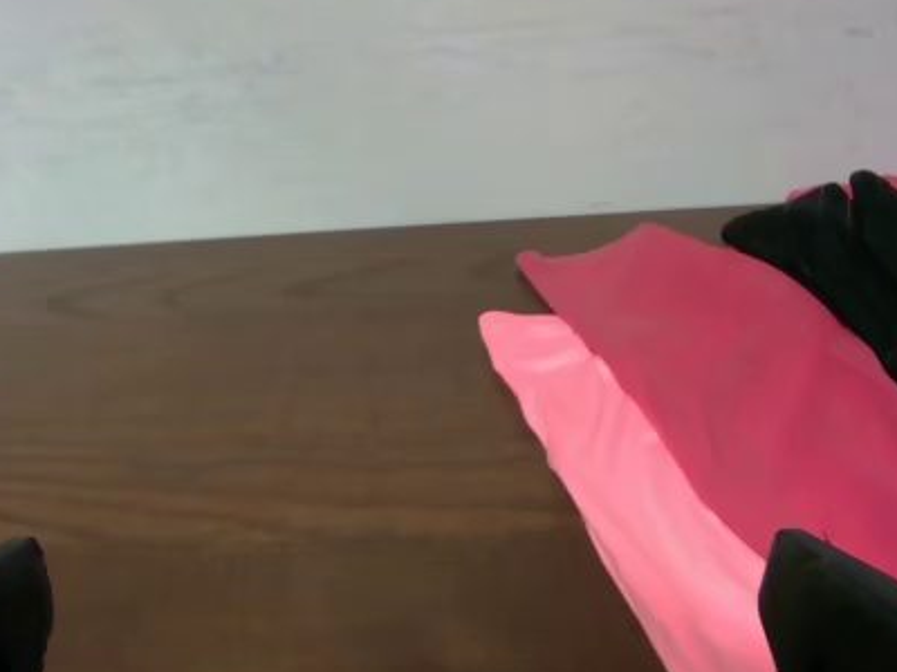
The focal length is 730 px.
Along the gripper's pointing direction, the shirts at pixel (700, 424) lies ahead of the fingertips by 231mm.
Measured left/right from the fingertips, the shirts at pixel (700, 424) sits 144mm to the right.
